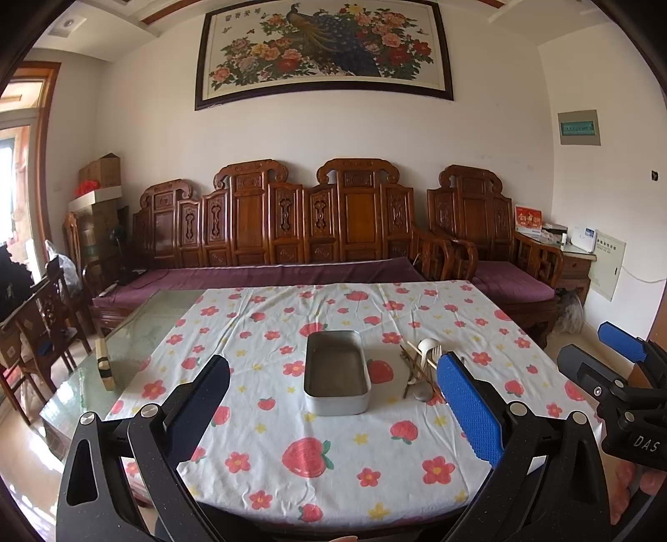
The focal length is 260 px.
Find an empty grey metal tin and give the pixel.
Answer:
[337, 377]

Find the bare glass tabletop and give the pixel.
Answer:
(142, 334)

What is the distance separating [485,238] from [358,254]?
92.2 cm

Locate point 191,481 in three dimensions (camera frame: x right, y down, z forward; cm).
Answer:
(-22.6, 31.7, 27.0)

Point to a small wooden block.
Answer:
(104, 367)

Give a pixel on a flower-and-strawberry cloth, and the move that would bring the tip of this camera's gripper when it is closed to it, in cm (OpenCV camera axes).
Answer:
(317, 455), offset (-2.5, 24.4, 22.0)

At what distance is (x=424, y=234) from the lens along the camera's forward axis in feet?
4.390

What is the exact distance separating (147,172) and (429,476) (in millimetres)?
2315

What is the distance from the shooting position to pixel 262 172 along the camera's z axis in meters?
1.500

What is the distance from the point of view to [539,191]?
148.4 centimetres

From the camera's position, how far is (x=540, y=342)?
3.819ft

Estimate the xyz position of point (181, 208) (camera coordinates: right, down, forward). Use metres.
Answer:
(-1.085, -0.538, 1.552)

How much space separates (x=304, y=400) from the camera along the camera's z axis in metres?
0.466

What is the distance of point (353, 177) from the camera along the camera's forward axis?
151.3 centimetres

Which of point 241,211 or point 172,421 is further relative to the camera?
point 241,211

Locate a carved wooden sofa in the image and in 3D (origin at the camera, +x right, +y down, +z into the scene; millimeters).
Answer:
(292,234), at (-255, -312, 1578)

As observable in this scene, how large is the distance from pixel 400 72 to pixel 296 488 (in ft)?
6.659

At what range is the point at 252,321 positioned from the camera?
2.455 ft

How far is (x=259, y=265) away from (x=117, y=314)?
98.6 centimetres

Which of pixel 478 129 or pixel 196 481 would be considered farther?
pixel 478 129

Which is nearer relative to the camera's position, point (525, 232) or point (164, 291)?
point (164, 291)

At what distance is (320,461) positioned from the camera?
33.7 cm
